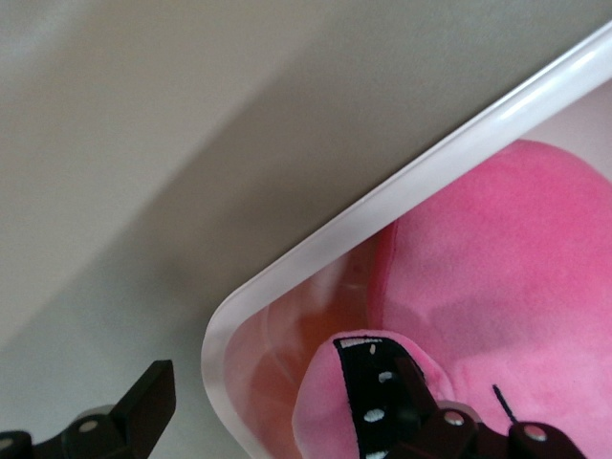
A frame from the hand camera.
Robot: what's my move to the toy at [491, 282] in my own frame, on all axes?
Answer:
The move is 4 inches right, 1 inch up and 1 inch forward.
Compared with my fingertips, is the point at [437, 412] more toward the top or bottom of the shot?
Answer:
The point at [437, 412] is nearer the bottom of the shot than the fingertips.
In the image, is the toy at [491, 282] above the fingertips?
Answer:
Yes.
